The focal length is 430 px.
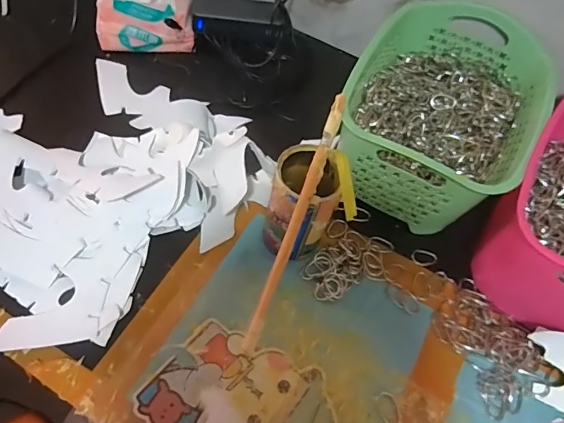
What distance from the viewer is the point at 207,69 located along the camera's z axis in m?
0.606

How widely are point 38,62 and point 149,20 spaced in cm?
16.5

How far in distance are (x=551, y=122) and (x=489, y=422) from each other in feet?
1.003

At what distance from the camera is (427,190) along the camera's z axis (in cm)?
45.5

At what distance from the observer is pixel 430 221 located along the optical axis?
499 mm

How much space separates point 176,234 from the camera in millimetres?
477

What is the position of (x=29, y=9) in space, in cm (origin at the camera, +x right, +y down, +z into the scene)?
(-40.1, -31.7, 66.9)

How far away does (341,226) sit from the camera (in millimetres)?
519

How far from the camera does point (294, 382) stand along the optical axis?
1.351 ft

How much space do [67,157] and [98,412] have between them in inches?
11.34

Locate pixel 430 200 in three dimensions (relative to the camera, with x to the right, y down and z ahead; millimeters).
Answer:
(149, -9, 465)

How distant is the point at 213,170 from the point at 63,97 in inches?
9.79

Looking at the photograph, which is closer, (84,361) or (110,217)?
(84,361)

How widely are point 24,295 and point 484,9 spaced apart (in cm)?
61.9

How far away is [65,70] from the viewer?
58.7 centimetres

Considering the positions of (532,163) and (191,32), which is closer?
(532,163)

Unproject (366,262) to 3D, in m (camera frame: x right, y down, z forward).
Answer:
(0.091, 0.057, 0.489)

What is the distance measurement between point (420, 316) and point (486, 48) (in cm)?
35.2

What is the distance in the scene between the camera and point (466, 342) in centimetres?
46.3

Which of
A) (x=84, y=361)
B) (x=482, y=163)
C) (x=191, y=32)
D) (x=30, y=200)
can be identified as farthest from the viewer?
(x=191, y=32)

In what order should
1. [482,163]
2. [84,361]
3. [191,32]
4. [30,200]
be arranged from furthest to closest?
1. [191,32]
2. [482,163]
3. [30,200]
4. [84,361]

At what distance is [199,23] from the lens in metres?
0.622

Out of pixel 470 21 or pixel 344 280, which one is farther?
pixel 470 21
